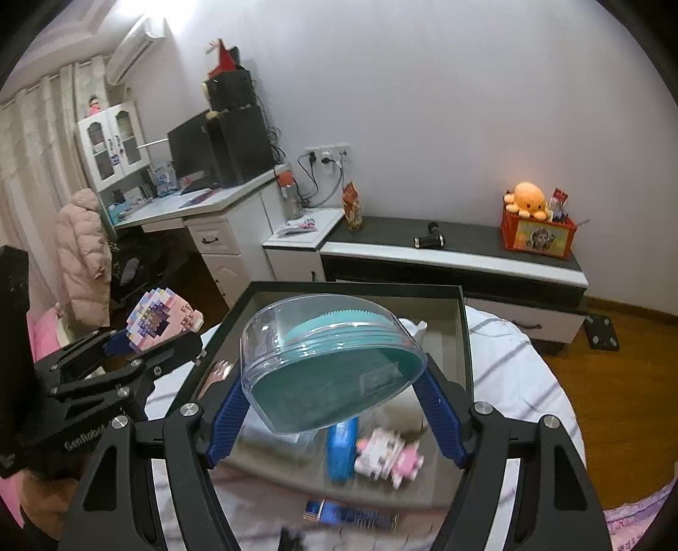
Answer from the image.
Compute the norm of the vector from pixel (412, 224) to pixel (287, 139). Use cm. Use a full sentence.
The actual distance between pixel (412, 224) and pixel (287, 139) is close to 79.0 cm.
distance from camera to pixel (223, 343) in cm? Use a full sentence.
In this image, the depth of pixel (223, 343) is roughly 30.1 cm.
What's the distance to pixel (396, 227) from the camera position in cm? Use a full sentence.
Seen from the camera, pixel (396, 227) lies at a depth of 117.2 cm.
